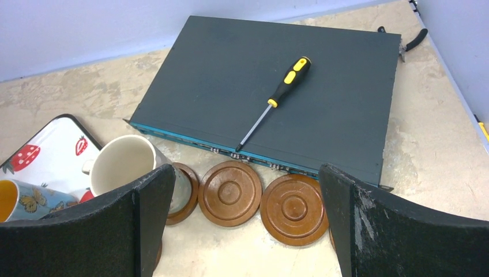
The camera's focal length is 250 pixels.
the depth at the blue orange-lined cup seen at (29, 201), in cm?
36.9

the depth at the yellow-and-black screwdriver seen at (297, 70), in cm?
41.7

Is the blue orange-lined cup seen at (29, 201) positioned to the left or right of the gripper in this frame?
left

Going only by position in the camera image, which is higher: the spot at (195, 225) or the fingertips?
the fingertips

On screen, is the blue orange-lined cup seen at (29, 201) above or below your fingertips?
below

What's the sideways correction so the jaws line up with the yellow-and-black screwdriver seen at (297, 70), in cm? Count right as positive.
+8.3

